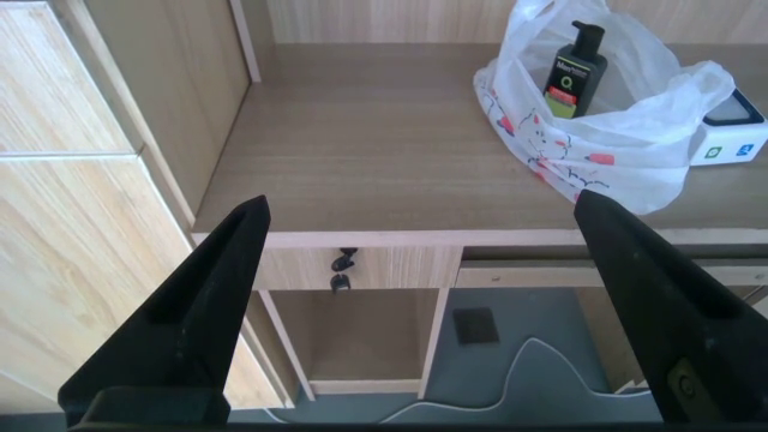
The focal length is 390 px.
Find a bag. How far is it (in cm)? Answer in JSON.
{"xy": [624, 132], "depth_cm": 39.1}
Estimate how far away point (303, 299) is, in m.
0.850
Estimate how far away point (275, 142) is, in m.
0.547
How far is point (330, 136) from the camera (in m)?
0.556
